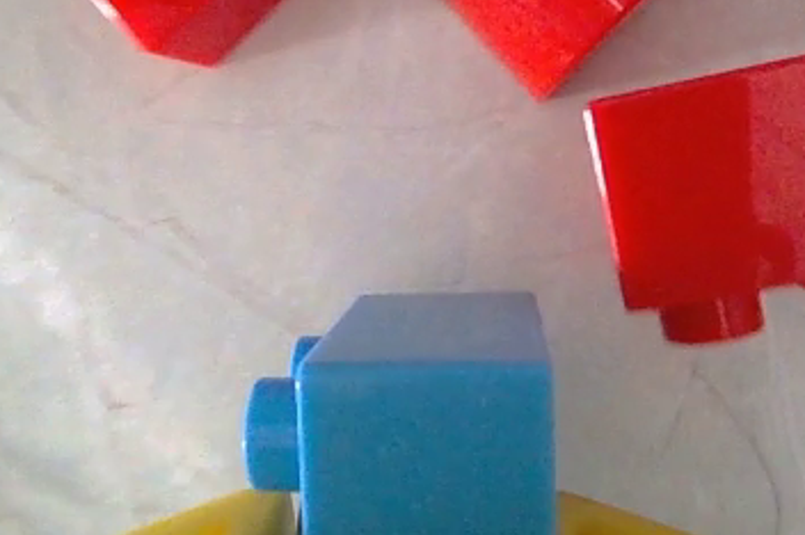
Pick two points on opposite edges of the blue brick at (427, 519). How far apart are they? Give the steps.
Physical size ~ 1.9 cm
Edges: (297, 522), (553, 517)
Apparent size = sqrt((553 - 297)**2 + (522 - 517)**2) = 256 px
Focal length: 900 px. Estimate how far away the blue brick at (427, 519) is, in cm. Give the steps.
Depth = focal length * physical size / apparent size = 900 * 1.9 / 256 = 6.7 cm
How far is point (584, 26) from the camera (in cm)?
9.2
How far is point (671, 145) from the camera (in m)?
0.077
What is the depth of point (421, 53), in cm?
11.3
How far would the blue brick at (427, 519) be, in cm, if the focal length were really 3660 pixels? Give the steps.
Depth = focal length * physical size / apparent size = 3660 * 1.9 / 256 = 27.2 cm
